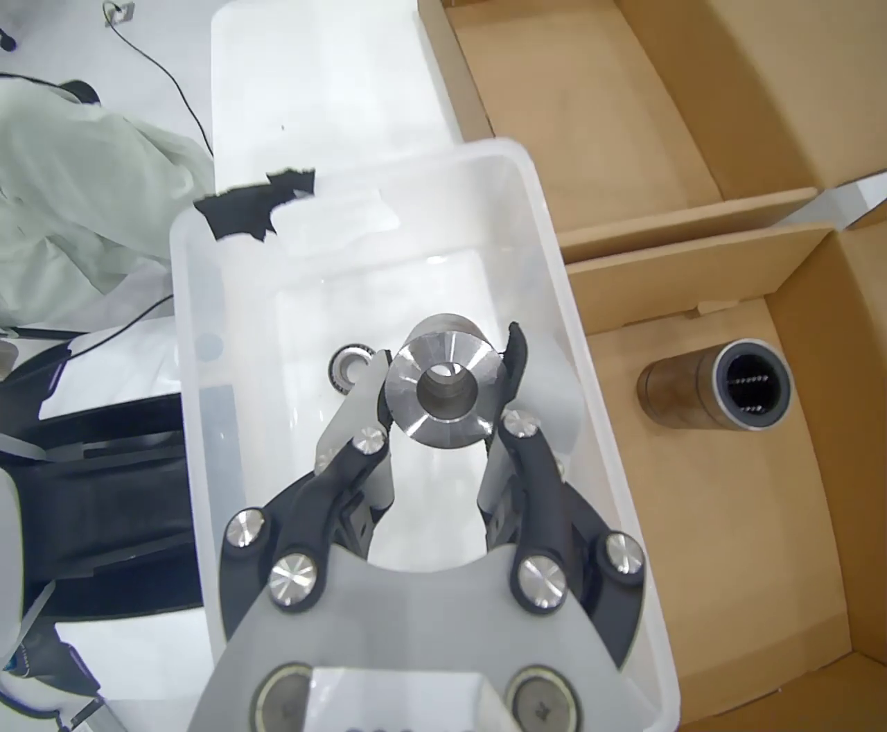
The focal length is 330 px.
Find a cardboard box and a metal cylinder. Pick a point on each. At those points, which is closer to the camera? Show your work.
Cardboard box: pixel (675, 120), depth: about 27.8 cm
Metal cylinder: pixel (737, 385), depth: about 19.1 cm
Comparison: 19.1 < 27.8
Closer: metal cylinder
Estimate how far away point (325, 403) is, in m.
0.247
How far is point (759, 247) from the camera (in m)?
0.195
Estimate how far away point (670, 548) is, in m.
0.217
